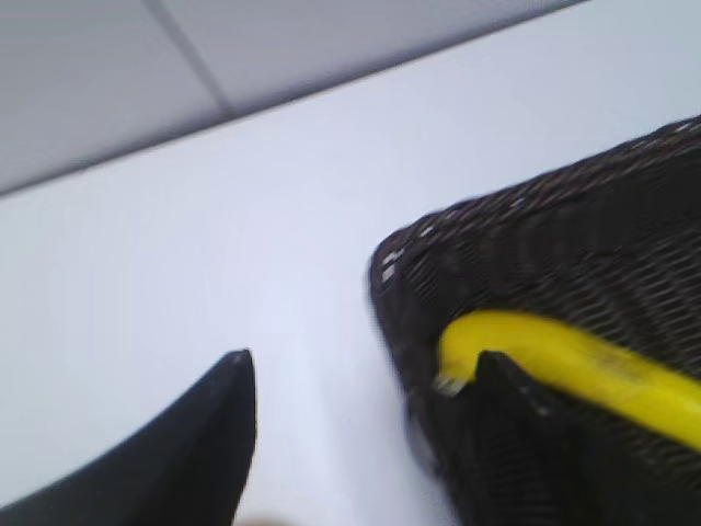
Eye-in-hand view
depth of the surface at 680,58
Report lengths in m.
0.347 m.
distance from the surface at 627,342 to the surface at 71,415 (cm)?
31.5 cm.
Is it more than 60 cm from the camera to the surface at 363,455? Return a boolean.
False
